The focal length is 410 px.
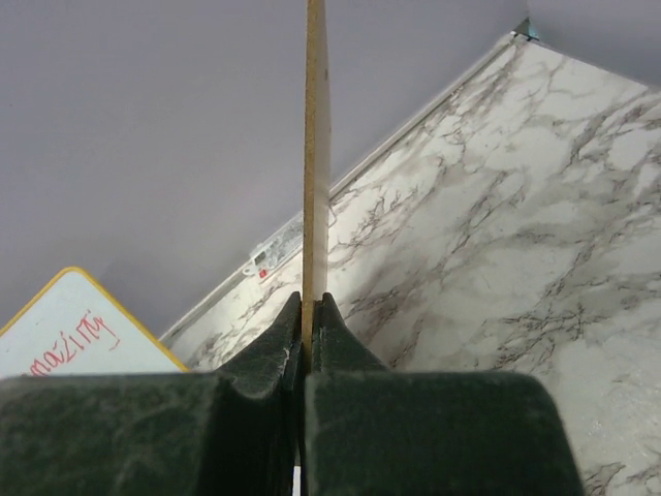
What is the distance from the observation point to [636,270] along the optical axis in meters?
0.376

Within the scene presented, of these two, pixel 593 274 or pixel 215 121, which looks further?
pixel 215 121

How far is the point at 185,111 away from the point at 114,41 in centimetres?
11.2

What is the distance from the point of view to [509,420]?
32 mm

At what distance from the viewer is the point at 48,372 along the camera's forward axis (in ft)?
2.000

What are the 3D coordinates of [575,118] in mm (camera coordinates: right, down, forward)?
(297, -163, 492)

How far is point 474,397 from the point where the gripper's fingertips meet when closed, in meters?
0.117

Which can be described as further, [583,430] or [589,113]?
[589,113]

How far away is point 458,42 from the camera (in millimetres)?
625

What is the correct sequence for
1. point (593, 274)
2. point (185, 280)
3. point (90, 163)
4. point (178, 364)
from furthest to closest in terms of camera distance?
point (185, 280), point (178, 364), point (90, 163), point (593, 274)

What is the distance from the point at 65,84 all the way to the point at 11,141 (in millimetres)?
104

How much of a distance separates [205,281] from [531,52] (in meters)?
0.657

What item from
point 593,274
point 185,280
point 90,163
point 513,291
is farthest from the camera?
point 185,280

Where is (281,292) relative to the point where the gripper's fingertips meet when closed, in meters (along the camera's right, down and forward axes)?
(-0.078, 0.048, 0.505)

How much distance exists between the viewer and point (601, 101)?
48.2 centimetres

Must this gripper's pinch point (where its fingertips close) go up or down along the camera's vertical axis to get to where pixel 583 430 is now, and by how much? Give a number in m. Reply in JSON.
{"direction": "down", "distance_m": 0.134}

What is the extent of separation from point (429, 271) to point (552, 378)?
0.608 feet

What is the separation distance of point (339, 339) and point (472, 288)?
1.306 ft

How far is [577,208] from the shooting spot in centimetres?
43.7

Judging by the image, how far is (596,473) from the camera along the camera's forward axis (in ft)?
1.063

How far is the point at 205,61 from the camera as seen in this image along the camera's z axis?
52.1cm

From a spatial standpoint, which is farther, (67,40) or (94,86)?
(94,86)

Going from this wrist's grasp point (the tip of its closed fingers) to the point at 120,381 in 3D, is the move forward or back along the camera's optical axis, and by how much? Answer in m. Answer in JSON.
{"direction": "back", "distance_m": 0.115}

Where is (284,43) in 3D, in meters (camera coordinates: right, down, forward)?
(-0.066, -0.278, 0.541)

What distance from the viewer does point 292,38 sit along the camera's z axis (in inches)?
21.25

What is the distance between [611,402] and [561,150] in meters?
0.290

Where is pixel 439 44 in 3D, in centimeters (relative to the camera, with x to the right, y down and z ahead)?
(16.2, -31.6, 61.6)
